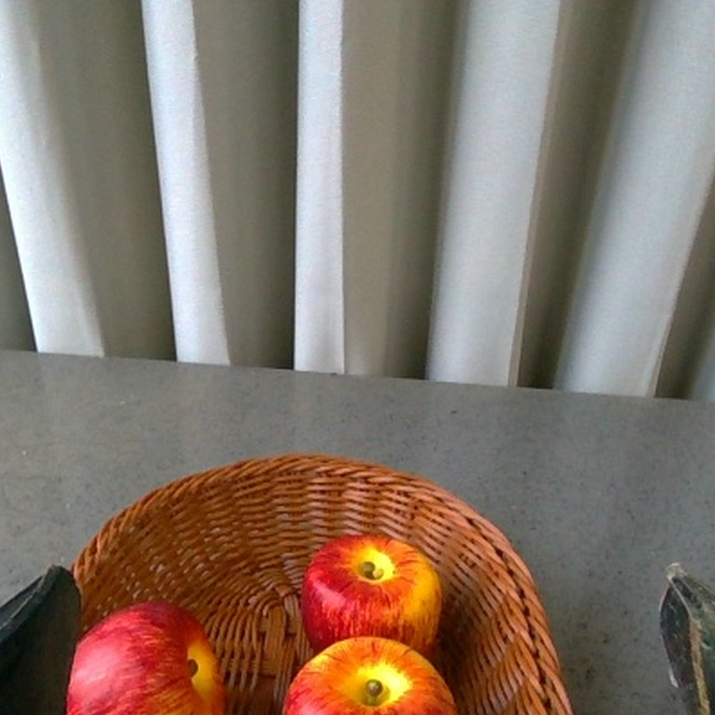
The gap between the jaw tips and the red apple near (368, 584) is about 23.8 centimetres.
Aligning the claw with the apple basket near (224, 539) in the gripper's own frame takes 5.2 centimetres to the left and 19.9 centimetres down.
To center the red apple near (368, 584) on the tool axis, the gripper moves 2.4 centimetres to the right and 15.5 centimetres down.
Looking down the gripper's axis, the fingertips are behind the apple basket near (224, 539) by 27.0 centimetres.
